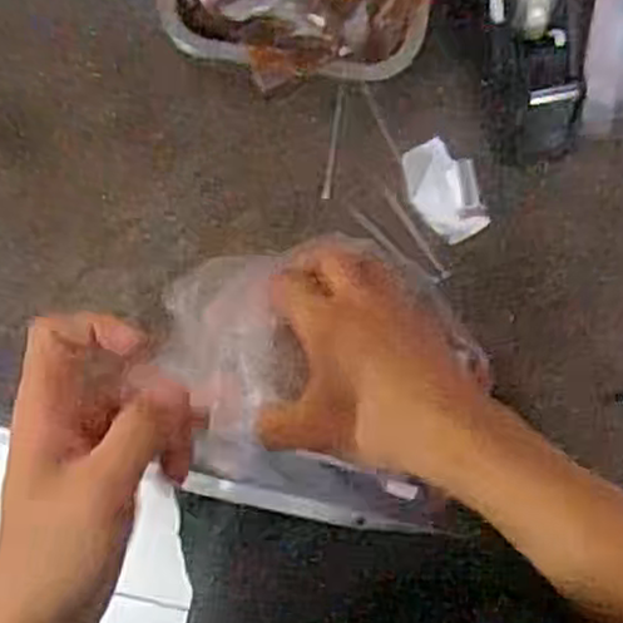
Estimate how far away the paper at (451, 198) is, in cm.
66.7
